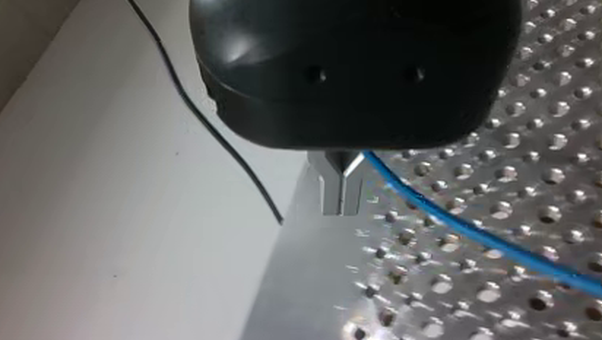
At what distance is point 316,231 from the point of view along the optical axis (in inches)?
9.48

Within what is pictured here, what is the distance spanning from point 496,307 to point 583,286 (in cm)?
3.4

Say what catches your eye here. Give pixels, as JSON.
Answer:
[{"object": "black wire", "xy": [212, 132]}, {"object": "blue cable", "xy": [488, 238]}]

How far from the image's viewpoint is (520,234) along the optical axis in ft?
0.65

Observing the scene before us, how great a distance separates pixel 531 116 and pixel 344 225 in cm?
11.1

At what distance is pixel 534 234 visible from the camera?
195 millimetres

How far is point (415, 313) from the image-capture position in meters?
0.20

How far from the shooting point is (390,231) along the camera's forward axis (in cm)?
22.3

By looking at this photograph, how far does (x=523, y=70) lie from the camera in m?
0.24

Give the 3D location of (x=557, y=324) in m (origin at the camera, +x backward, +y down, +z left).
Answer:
(-0.173, 0.061, -0.102)

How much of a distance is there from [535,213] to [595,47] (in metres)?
0.10

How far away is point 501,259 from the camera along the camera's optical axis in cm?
19.5

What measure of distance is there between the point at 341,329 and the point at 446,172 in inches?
3.75

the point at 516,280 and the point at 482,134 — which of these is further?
the point at 482,134

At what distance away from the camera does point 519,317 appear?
0.592 ft

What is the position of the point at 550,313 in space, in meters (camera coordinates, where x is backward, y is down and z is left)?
(-0.177, 0.058, -0.101)

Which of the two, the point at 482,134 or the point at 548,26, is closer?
the point at 482,134

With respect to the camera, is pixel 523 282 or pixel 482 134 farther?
pixel 482 134
